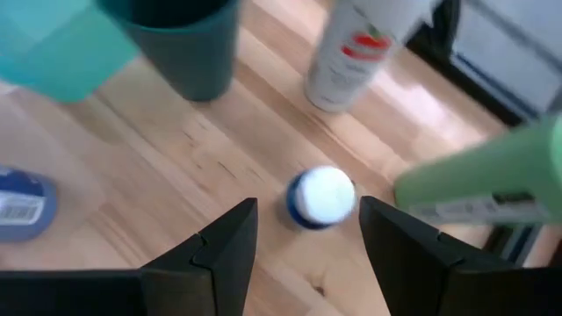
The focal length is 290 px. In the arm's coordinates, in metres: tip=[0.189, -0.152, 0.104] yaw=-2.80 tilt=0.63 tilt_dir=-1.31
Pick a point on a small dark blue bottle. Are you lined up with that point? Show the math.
Small dark blue bottle: pixel (320, 197)
Spot straight below the gripper: (304, 212)
Offset right in the image ≈ 0.008 m
Offset up in the image ≈ 0.007 m
Image right, in the arm's axes = (cos(yaw), sin(yaw)) = (cos(-2.80), sin(-2.80)) = (-0.942, -0.335)
Image up, in the arm's axes = (-sin(yaw), cos(yaw)) = (0.335, -0.942)
Move = offset right × image right + offset up × image up = 0.008 × (-0.942, -0.335) + 0.007 × (0.335, -0.942) = (-0.005, -0.009) m
Target = tip + move = (0.189, -0.152) + (-0.005, -0.009) = (0.184, -0.161) m
Length of the move = √((-0.005)² + (-0.009)²) = 0.010 m
Lined up (within 0.02 m)? 0.010 < 0.02, so yes
